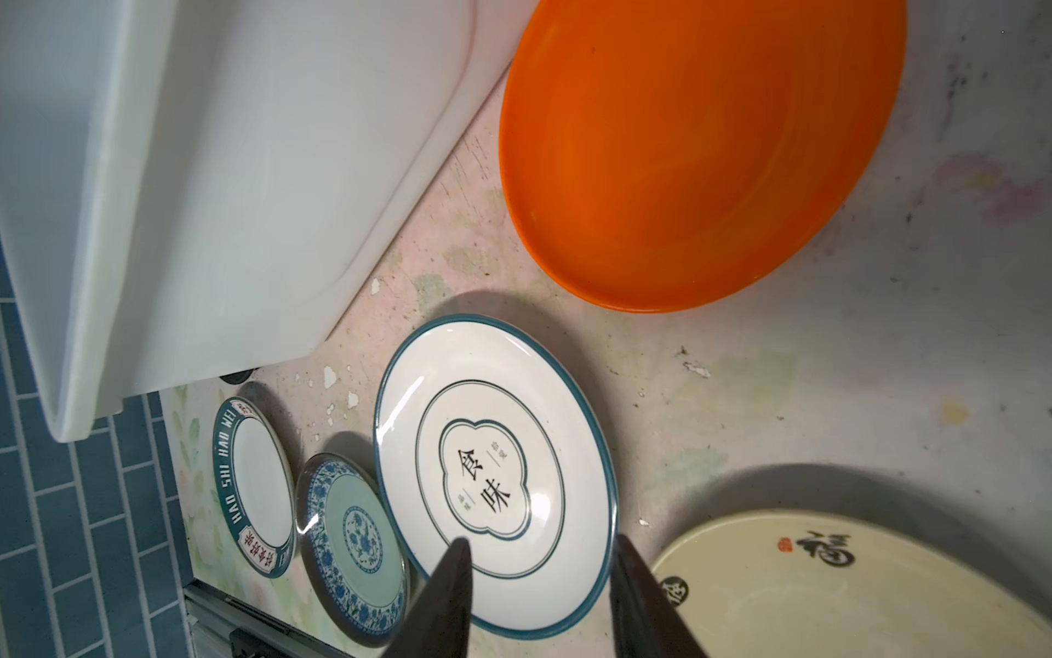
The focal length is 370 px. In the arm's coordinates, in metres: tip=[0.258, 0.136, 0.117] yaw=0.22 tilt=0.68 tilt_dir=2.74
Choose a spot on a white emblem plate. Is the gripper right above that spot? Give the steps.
White emblem plate: pixel (495, 485)
Going straight down, the gripper lands at: (646, 432)
Offset right in the image: about -0.094 m
Offset up in the image: about -0.048 m
Image right, in the arm's axes = (cos(yaw), sin(yaw)) = (cos(0.22), sin(0.22)) = (0.976, 0.218)
Image up, in the arm's axes = (-sin(yaw), cos(yaw)) = (-0.218, 0.976)
Move = offset right * image right + offset up * image up = -0.094 * (0.976, 0.218) + (-0.048) * (-0.218, 0.976) = (-0.081, -0.067) m
Goal = tip + move = (0.258, 0.136) + (-0.081, -0.067) = (0.177, 0.069) m
Distance to move = sqrt((-0.081)^2 + (-0.067)^2) = 0.105 m
Lined up (within 0.02 m)? 0.105 >= 0.02, so no
